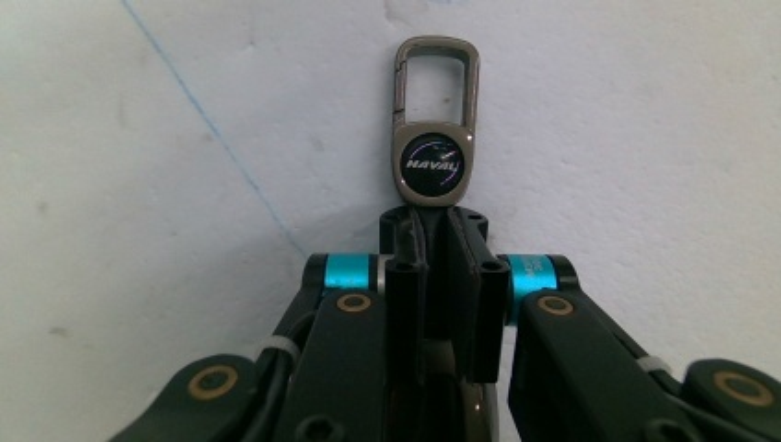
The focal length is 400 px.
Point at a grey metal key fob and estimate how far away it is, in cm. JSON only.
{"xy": [431, 142], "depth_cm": 8.2}
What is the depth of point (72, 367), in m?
0.100
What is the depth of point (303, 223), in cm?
10.5
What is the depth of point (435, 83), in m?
0.107
